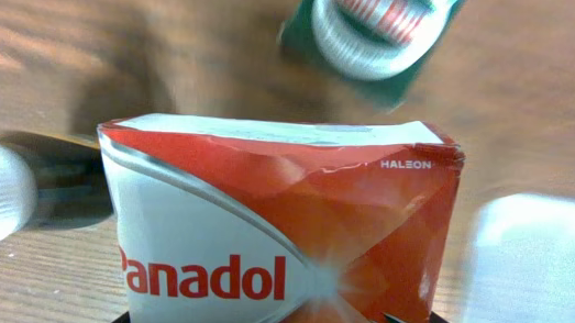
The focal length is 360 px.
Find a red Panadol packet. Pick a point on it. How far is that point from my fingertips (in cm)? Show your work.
Where the fingertips would meet: pixel (266, 318), depth ≈ 9.5 cm
Red Panadol packet: pixel (285, 216), depth ≈ 6.3 cm
Forward = object depth − fingertip depth = 6.3 − 9.5 = -3.2 cm
Right of the fingertips ≈ 0.4 cm
Down from the fingertips ≈ -2.9 cm
Distance = √(forward² + right² + down²) = √((-3.2)² + 0.4² + (-2.9)²) = 4.3 cm
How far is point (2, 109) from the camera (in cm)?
18.7
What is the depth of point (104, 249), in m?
0.197
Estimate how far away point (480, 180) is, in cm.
19.1
